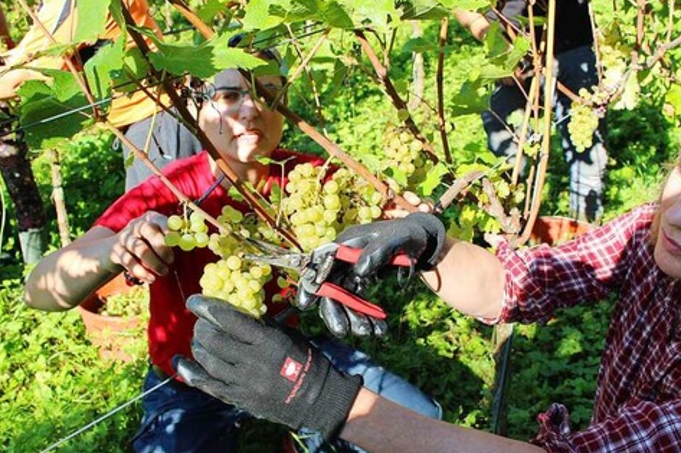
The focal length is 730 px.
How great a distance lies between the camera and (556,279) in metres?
1.88

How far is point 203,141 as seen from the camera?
4.29 feet

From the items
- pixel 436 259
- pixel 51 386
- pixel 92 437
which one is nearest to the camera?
pixel 436 259

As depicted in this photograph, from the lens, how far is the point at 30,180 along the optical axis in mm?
4030

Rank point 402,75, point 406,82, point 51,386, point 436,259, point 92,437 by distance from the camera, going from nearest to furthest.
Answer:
1. point 436,259
2. point 406,82
3. point 92,437
4. point 51,386
5. point 402,75

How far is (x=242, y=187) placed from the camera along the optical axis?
144cm

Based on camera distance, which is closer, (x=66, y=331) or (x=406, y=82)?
(x=406, y=82)

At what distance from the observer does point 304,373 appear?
1242 mm

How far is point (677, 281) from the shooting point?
1642 millimetres

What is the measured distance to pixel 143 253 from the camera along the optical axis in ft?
5.38

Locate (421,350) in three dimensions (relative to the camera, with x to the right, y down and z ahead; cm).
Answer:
(37, 57, 332)

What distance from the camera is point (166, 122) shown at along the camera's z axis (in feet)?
9.98

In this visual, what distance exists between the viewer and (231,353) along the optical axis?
1.23 m

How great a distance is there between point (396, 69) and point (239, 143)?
525cm

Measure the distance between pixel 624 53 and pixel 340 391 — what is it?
7.39ft

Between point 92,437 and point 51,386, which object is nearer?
point 92,437

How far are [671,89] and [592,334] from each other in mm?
1243

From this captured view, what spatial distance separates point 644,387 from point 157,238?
1146 mm

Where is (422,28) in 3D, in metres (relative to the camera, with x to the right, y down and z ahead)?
(0.89, -2.16, 7.91)

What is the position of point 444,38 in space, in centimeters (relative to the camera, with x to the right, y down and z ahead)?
(28, -50, 193)

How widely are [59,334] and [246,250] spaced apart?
250 centimetres

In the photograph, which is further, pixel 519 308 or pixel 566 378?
pixel 566 378

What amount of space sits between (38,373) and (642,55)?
10.2 feet
